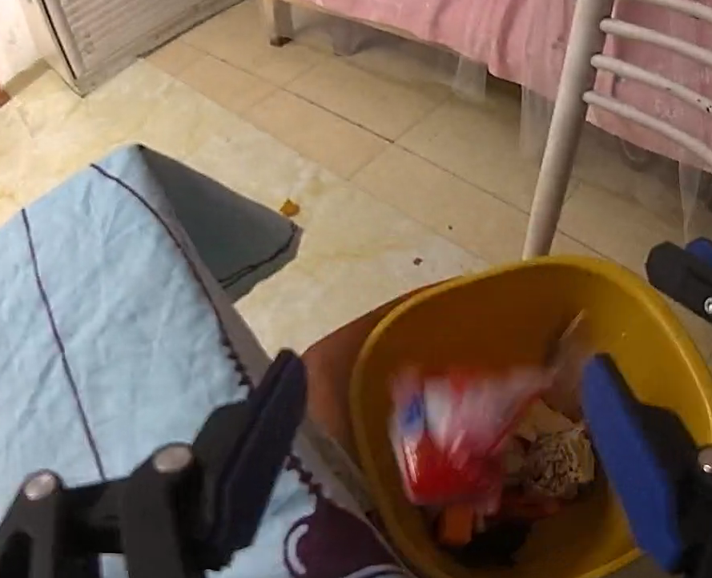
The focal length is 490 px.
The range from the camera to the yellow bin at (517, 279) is 13 in.
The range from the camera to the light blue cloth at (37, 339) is 8 in.
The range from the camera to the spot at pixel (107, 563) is 6 in.
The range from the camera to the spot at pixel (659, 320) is 11 in.
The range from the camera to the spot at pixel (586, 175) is 46 in.
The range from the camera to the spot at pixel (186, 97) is 64 in.
